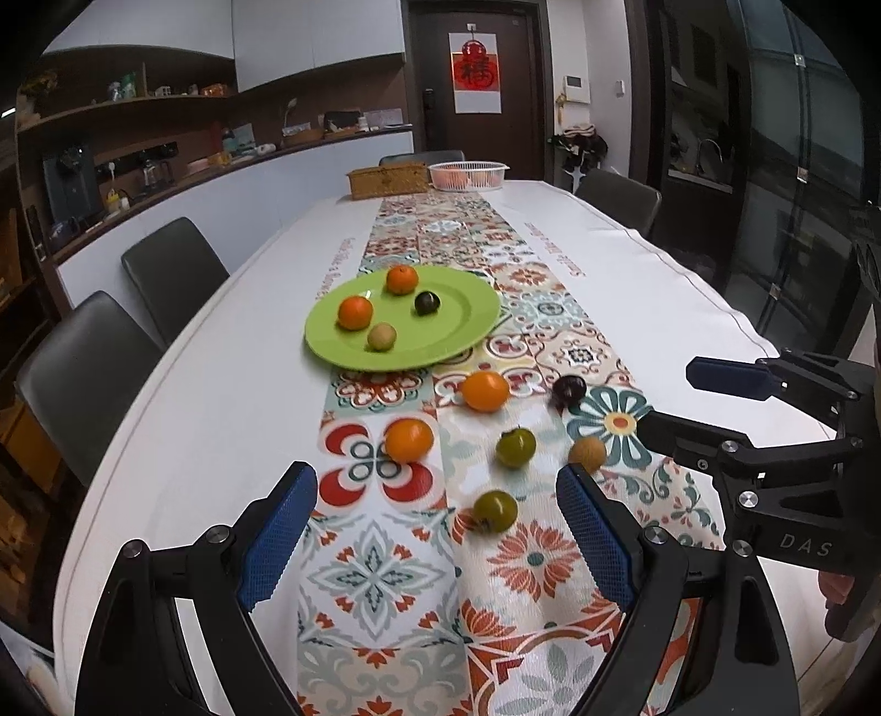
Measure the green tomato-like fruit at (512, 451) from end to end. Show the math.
Actual size ≈ 2.9 cm
Endpoints: (504, 464), (527, 429)
Apparent size = √((527 − 504)² + (464 − 429)²) = 42 px
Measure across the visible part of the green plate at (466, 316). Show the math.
Actual size ≈ 21.4 cm
Endpoints: (305, 331), (499, 306)
Apparent size = √((499 − 305)² + (331 − 306)²) = 196 px
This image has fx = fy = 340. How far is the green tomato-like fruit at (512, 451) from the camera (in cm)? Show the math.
Depth = focal length × actual size / apparent size = 340 × 2.9 / 42 = 23.5 cm
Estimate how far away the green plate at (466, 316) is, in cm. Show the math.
Depth = focal length × actual size / apparent size = 340 × 21.4 / 196 = 37.1 cm
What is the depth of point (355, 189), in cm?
96.0
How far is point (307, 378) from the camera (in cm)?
32.4
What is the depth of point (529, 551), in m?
0.18
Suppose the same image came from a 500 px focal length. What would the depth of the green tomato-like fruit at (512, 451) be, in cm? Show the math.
Depth = focal length × actual size / apparent size = 500 × 2.9 / 42 = 34.5 cm
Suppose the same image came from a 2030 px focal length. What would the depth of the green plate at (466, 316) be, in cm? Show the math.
Depth = focal length × actual size / apparent size = 2030 × 21.4 / 196 = 221.6 cm
